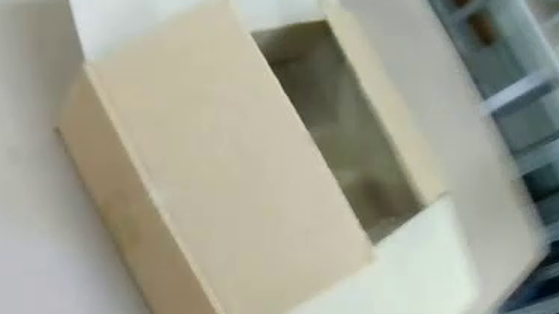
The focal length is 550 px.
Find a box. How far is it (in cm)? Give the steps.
Pixel: (245, 158)
Edge pixels: (170, 18), (324, 290)
Span in pixels = √((324 − 170)² + (290 − 18)²) = 313 px
Real span ≈ 24.2 cm
Depth = focal length × real span / span in pixels = 550 × 24.2 / 313 = 42.5 cm
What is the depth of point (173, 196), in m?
0.398
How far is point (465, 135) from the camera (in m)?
0.892
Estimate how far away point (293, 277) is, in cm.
40.3
